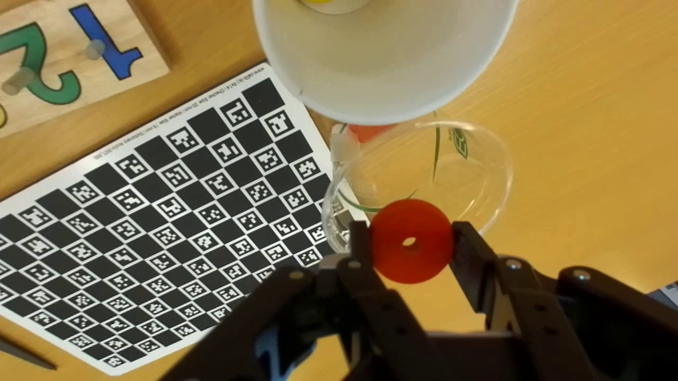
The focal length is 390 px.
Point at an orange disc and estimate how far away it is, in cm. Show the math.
Location: (413, 262)
Edges: (410, 199), (414, 284)
Apparent size = √((414 - 410)² + (284 - 199)²) = 85 px
Physical size ≈ 3.7 cm
Depth = focal length × physical size / apparent size = 390 × 3.7 / 85 = 17.0 cm
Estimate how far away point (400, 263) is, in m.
0.165
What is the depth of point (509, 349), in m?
0.091
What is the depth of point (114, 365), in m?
0.375
